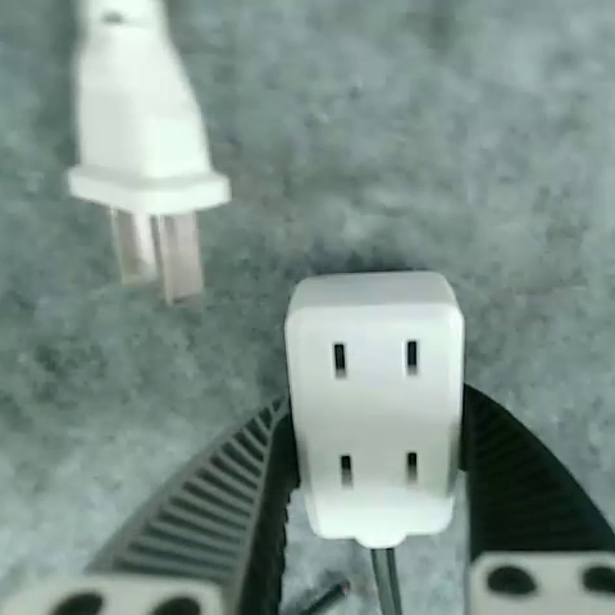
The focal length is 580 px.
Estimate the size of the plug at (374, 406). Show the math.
Real span ≈ 5.6 cm
Opposite edges: (374, 273), (374, 547)
Apparent span = 547 - 273 = 274 px
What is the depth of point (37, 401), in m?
0.12
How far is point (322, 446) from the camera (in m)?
0.11
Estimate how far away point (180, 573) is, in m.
0.07
